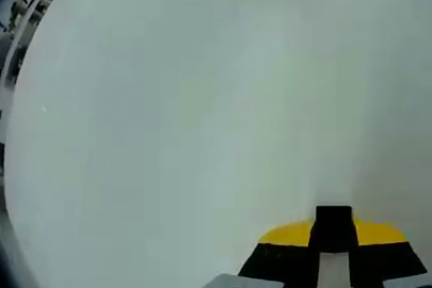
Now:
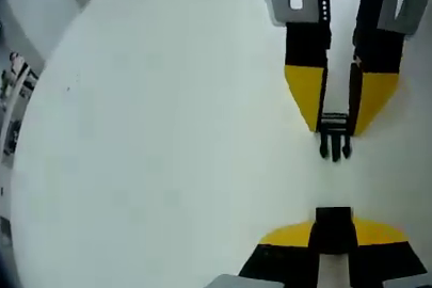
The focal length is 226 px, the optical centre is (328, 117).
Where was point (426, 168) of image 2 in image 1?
[431, 52]
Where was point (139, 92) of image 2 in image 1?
out of view
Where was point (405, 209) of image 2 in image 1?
[411, 75]
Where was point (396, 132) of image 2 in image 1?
[410, 21]
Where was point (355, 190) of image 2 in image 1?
[371, 49]
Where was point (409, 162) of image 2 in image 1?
[417, 43]
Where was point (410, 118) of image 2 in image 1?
[422, 16]
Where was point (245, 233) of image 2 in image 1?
[268, 66]
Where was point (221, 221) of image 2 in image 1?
[247, 56]
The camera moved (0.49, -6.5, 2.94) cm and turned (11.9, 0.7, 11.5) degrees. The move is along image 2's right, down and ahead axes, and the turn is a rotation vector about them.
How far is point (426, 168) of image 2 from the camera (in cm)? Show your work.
In image 1: (431, 52)
Lens distortion: too large to triangulate
Estimated depth ≈ 13.6 cm
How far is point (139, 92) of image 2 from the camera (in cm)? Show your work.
In image 1: out of view, so can't triangulate
Estimated depth ≈ 16.9 cm
